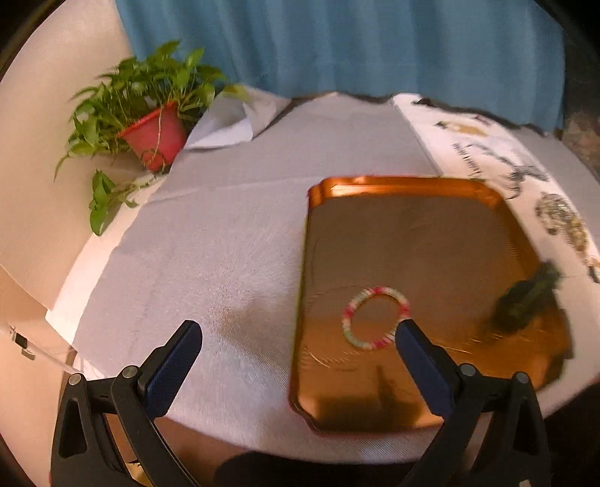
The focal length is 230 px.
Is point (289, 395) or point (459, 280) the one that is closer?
point (289, 395)

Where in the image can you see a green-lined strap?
(525,300)

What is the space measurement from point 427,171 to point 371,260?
0.598ft

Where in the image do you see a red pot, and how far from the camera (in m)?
(150, 127), 0.343 m

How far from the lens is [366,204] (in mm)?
250

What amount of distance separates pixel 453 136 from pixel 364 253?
1.158 feet

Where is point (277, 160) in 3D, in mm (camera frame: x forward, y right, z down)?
(354, -34, -153)

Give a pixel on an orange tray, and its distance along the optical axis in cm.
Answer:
(409, 185), 24.8 cm

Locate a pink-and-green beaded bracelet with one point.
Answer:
(375, 317)

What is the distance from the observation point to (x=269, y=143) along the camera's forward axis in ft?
1.339

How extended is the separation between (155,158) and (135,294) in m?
0.330

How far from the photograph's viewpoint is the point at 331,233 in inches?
9.13

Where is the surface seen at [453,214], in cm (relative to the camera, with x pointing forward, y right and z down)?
(21.7, 17.5, -4.5)

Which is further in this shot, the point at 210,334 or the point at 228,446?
the point at 210,334

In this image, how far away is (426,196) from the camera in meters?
0.241

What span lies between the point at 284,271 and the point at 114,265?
11.33 inches

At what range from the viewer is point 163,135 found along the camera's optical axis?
1.227ft

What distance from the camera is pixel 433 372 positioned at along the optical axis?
2.63 inches

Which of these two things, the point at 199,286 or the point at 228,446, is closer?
the point at 228,446

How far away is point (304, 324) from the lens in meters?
0.177

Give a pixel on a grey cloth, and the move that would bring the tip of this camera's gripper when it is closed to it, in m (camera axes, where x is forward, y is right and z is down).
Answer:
[210, 232], offset (0.141, -0.109, -0.061)

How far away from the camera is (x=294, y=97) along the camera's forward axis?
512 millimetres
